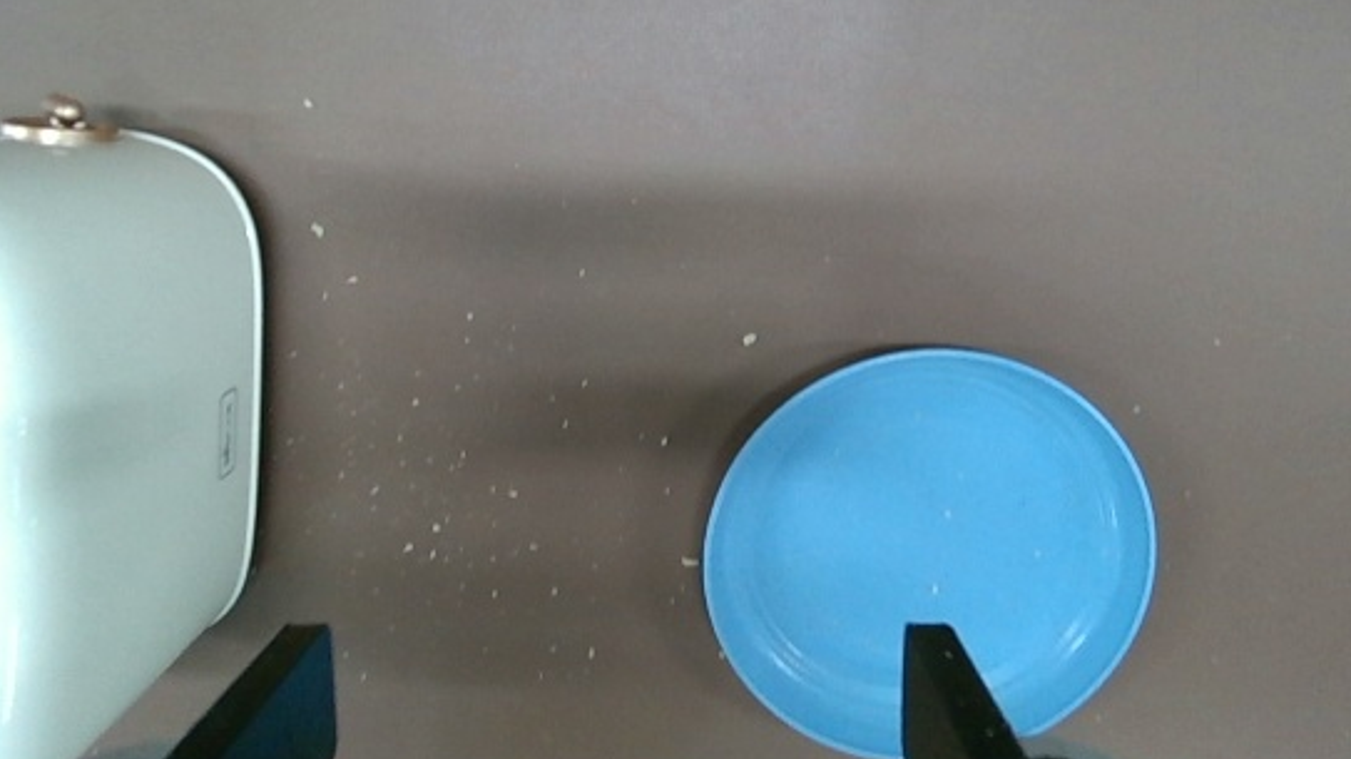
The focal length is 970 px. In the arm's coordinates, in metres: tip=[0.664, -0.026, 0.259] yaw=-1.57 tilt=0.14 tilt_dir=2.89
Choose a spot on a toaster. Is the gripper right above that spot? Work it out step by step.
Toaster: pixel (68, 262)
Going straight down, the gripper lands at: (680, 285)
Gap right in the picture ≈ -0.184 m
Gap up in the picture ≈ 0.040 m
Picture right, in the arm's axes = (cos(yaw), sin(yaw)) = (cos(-1.57), sin(-1.57)) = (0.001, -1.000)
Picture up, in the arm's axes = (-sin(yaw), cos(yaw)) = (1.000, 0.001)
Move = gap right × picture right + gap up × picture up = -0.184 × (0.001, -1.000) + 0.040 × (1.000, 0.001) = (0.040, 0.184) m
New position = tip + move = (0.664, -0.026) + (0.040, 0.184) = (0.704, 0.158) m
Distance to move = √(0.040² + 0.184²) = 0.188 m
Lined up (within 0.02 m)? 0.188 ≥ 0.02, so no
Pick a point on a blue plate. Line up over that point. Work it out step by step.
Blue plate: pixel (936, 481)
Going straight down, the gripper lands at: (680, 285)
Gap right in the picture ≈ 0.114 m
Gap up in the picture ≈ -0.090 m
Picture right, in the arm's axes = (cos(yaw), sin(yaw)) = (cos(-1.57), sin(-1.57)) = (0.001, -1.000)
Picture up, in the arm's axes = (-sin(yaw), cos(yaw)) = (1.000, 0.001)
Move = gap right × picture right + gap up × picture up = 0.114 × (0.001, -1.000) + (-0.090) × (1.000, 0.001) = (-0.090, -0.114) m
New position = tip + move = (0.664, -0.026) + (-0.090, -0.114) = (0.574, -0.140) m
Distance to move = √((-0.090)² + (-0.114)²) = 0.145 m
Lined up before the move (within 0.02 m)? 0.145 ≥ 0.02, so no
